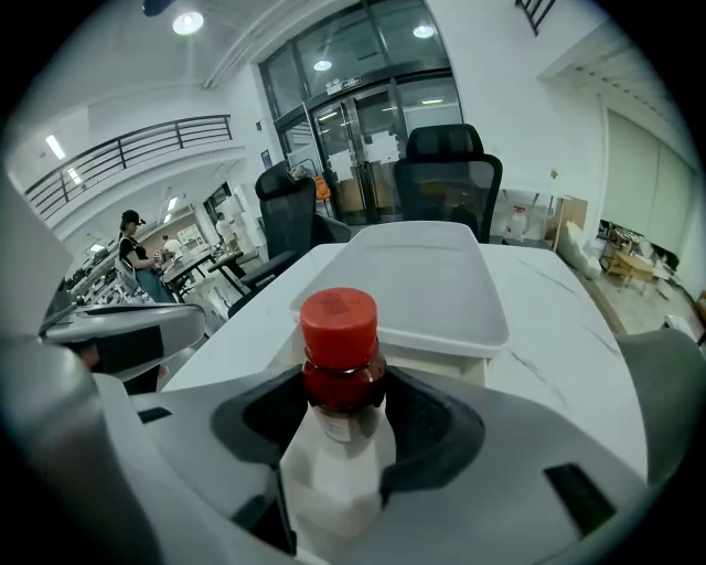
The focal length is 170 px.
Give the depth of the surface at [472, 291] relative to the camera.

It's about 12.7 cm away.

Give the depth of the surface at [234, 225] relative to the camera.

It's about 372.6 cm away.

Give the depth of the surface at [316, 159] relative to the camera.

It's about 281.4 cm away.

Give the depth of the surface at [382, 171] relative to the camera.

It's about 250.4 cm away.

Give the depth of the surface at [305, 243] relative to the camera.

It's about 83.6 cm away.

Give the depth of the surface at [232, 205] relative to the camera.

It's about 351.8 cm away.

